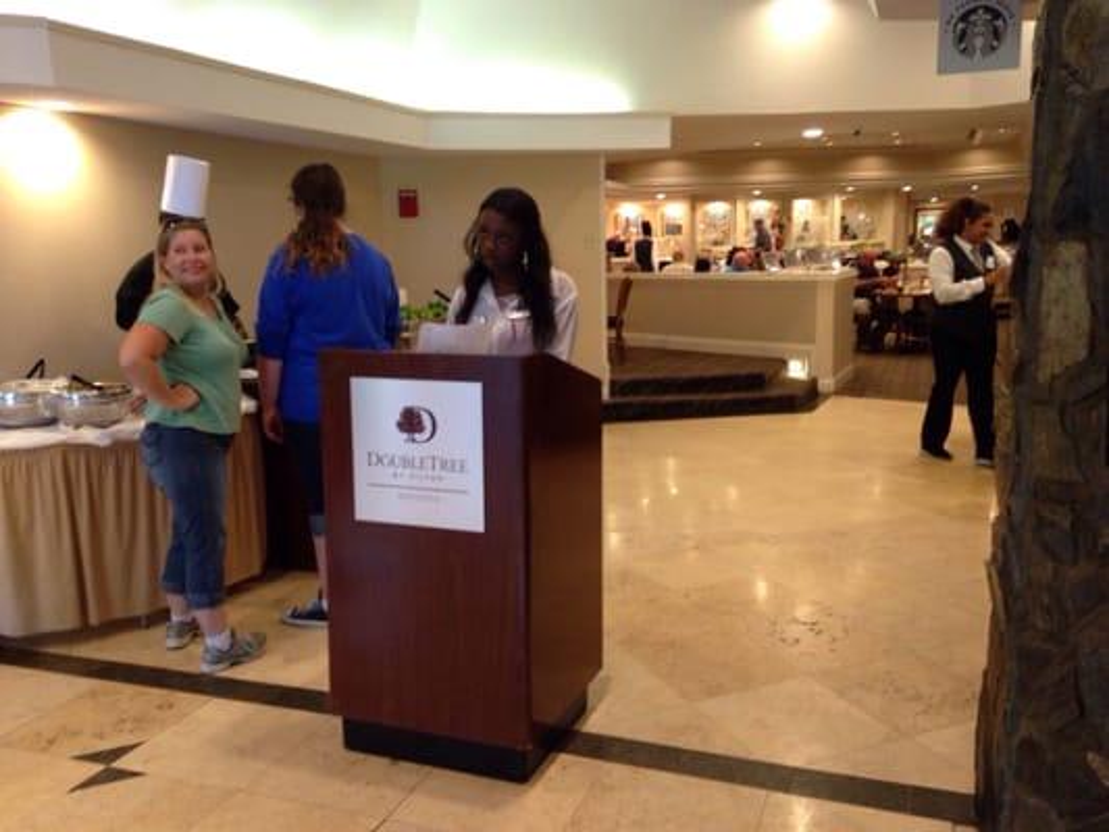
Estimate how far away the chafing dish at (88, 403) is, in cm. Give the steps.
Endpoints: (54, 407), (130, 406)
Real size ≈ 27.5 cm
Size in the image = √((130 − 54)² + (407 − 406)²) = 76 px
Focal length ≈ 970 px
Distance from the camera = focal length × real size / size in the image = 970 × 27.5 / 76 = 351.0 cm
